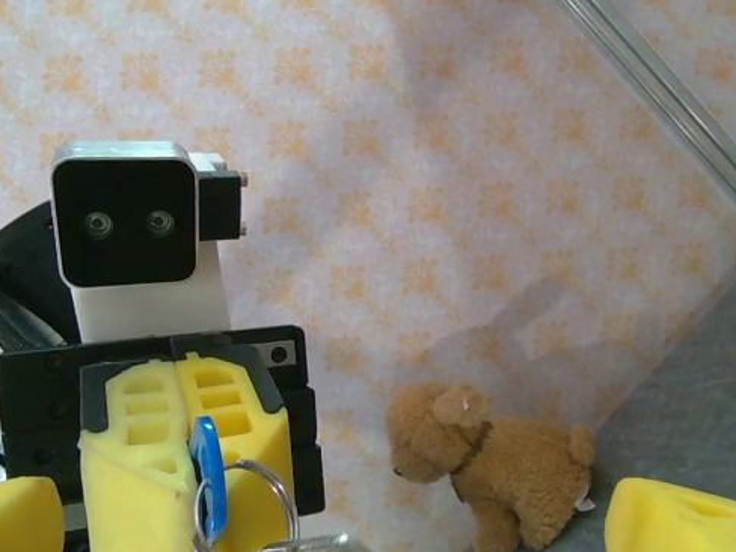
<question>Distance of pixel (252,309) from camera < 60 inches?</question>
<answer>yes</answer>
<question>Distance of pixel (184,480) from camera < 9 inches?</question>
<answer>yes</answer>
<question>Distance of pixel (207,335) from camera < 20 inches?</question>
<answer>yes</answer>
<question>Distance of pixel (103,5) from camera < 13 inches?</question>
<answer>no</answer>
<question>Distance of pixel (107,62) from camera < 50 inches?</question>
<answer>yes</answer>
<question>Distance of pixel (481,417) from camera < 14 inches?</question>
<answer>no</answer>
<question>Need depth of pixel (275,332) from the camera.</question>
<answer>8.5 inches.</answer>
<question>How far would I have to move to get from pixel (275,332) to pixel (184,480) in a straight line?</question>
<answer>It comes to 3.8 inches.</answer>
